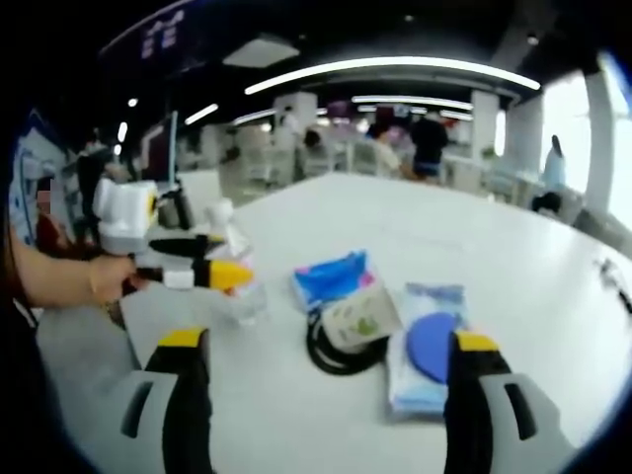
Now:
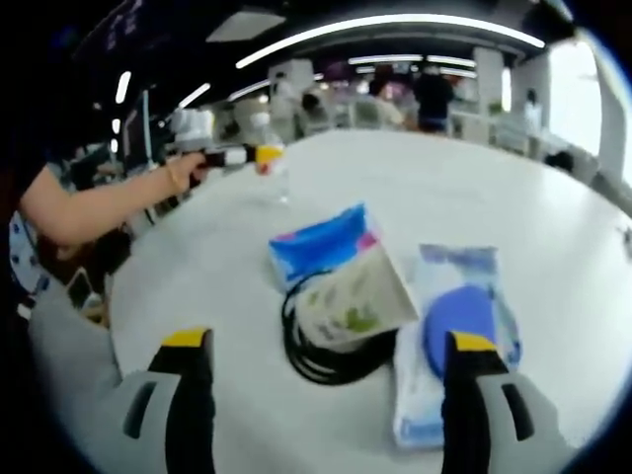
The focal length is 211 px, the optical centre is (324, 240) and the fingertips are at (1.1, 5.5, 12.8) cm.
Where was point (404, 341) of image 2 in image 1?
[393, 344]
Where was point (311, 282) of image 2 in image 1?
[329, 305]
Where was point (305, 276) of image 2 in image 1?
[322, 301]
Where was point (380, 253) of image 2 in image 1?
[380, 286]
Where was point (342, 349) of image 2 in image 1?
[352, 350]
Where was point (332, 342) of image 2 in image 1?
[347, 343]
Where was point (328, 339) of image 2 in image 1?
[345, 341]
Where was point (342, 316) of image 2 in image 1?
[355, 323]
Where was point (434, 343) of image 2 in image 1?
[415, 349]
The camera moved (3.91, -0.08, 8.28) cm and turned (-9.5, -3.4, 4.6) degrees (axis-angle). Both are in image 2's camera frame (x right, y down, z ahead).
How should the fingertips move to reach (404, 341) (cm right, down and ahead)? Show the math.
In image 1: (393, 344)
Lens distortion: too large to triangulate
Depth ≈ 14.7 cm
Right of the camera ≈ 6.4 cm
Down from the camera ≈ 8.1 cm
From the fingertips = (right, down, depth) - fingertips = (6.4, 8.1, 14.7) - (1.1, 5.5, 12.8) = (5.3, 2.6, 1.9) cm
Between the fingers? no
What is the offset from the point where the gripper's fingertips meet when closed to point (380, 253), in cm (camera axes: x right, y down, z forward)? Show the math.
In image 1: (380, 286)
Lens distortion: too large to triangulate
Depth ≈ 12.8 cm
Right of the camera = (x - centre x) × depth / focal length = (380 - 324) × 12.8 / 211 = 3.4 cm
Down from the camera = (y - centre y) × depth / focal length = (253 - 240) × 12.8 / 211 = 0.8 cm
From the fingertips = (right, down, depth) - fingertips = (3.4, 0.8, 12.8) - (1.1, 5.5, 12.8) = (2.3, -4.7, 0.0) cm
Between the fingers? no
